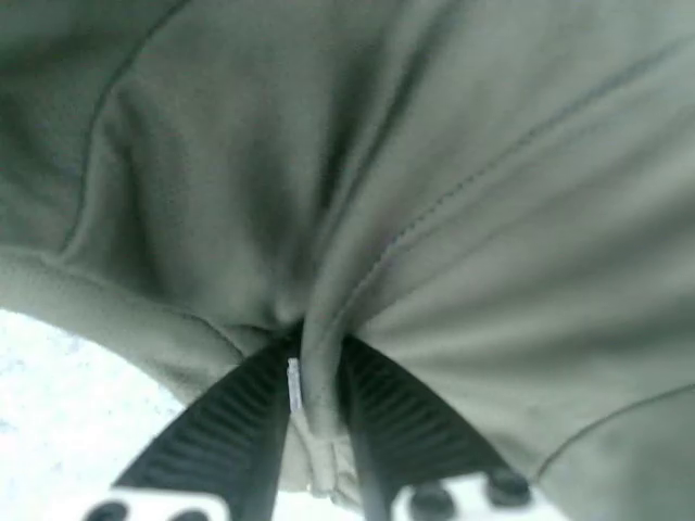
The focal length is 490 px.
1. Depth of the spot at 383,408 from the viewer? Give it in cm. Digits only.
10.0
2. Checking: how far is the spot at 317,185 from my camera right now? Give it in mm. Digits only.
119
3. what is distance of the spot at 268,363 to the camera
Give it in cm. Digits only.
11.6
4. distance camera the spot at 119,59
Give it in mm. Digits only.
102
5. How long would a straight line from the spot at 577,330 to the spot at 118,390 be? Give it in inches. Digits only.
5.0
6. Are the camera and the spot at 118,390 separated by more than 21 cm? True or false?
false
